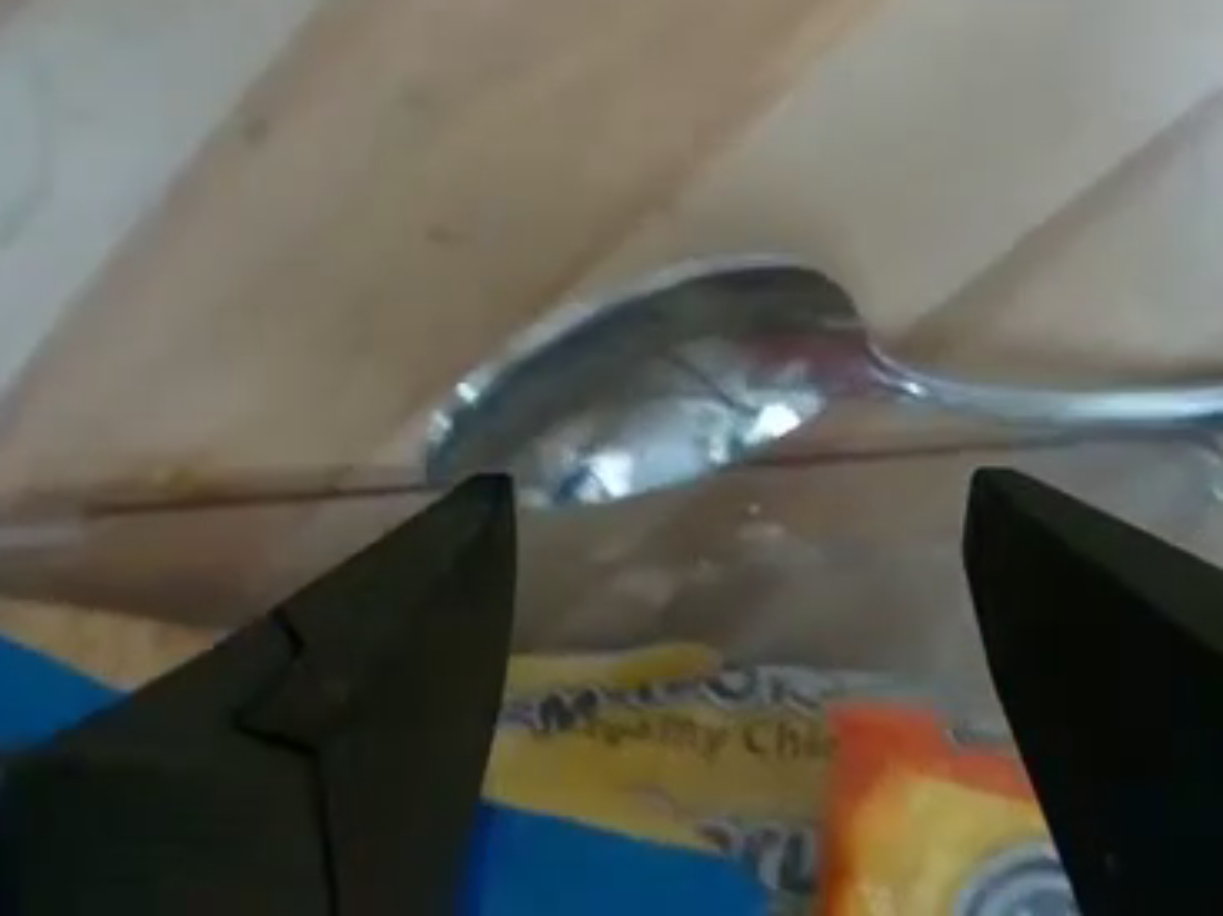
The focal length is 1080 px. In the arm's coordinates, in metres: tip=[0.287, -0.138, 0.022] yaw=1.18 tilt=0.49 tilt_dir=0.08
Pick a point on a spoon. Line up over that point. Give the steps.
Spoon: at (664, 378)
Where the gripper would land: (677, 319)
Offset right in the picture ≈ -0.002 m
Offset up in the picture ≈ -0.008 m
Picture right, in the arm's axes = (cos(yaw), sin(yaw)) = (cos(1.18), sin(1.18)) = (0.381, 0.925)
Picture up, in the arm's axes = (-sin(yaw), cos(yaw)) = (-0.925, 0.381)
Move = offset right × picture right + offset up × picture up = -0.002 × (0.381, 0.925) + (-0.008) × (-0.925, 0.381) = (0.007, -0.005) m
Target = tip + move = (0.287, -0.138) + (0.007, -0.005) = (0.294, -0.143) m
Distance to move = √(0.007² + (-0.005)²) = 0.009 m
Lined up to begin with (within 0.02 m)? 0.009 < 0.02, so yes
